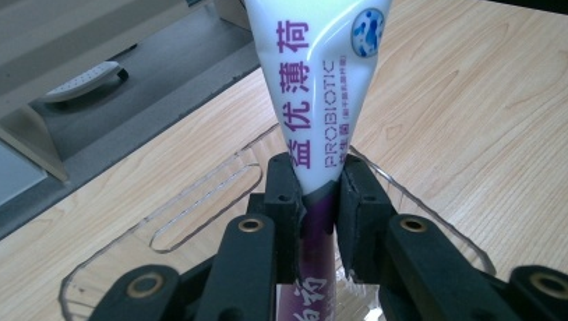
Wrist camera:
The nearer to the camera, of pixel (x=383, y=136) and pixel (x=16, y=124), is pixel (x=383, y=136).
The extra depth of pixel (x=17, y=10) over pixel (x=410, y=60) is 588 mm.
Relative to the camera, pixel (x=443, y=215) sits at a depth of 207 mm.
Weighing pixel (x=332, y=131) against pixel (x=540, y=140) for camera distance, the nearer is pixel (x=332, y=131).
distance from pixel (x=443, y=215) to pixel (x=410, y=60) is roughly 181 mm
